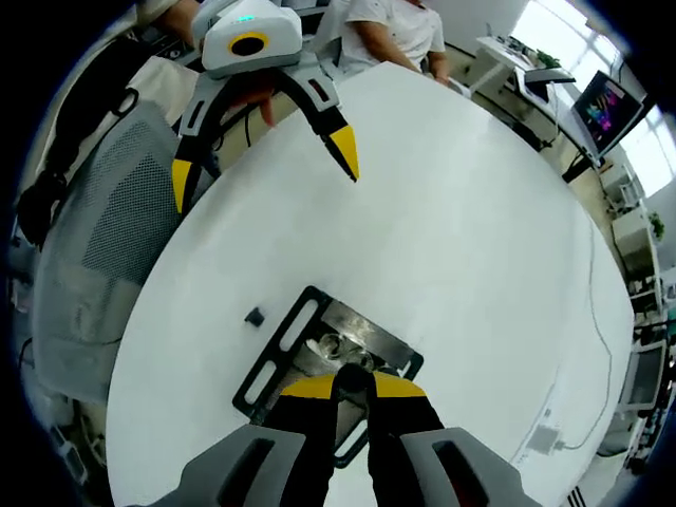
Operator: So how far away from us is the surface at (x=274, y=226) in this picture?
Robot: 22.6 cm
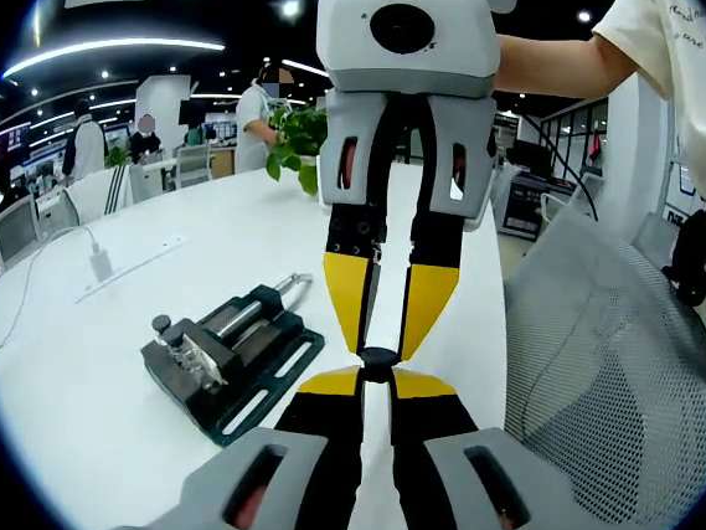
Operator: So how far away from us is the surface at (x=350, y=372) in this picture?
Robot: 10.5 cm
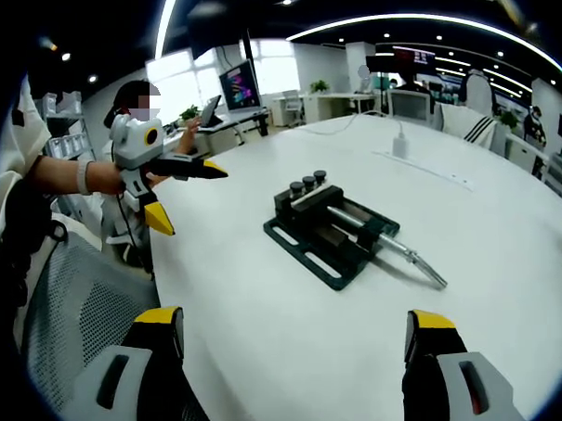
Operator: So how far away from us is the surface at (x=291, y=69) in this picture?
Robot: 412.5 cm
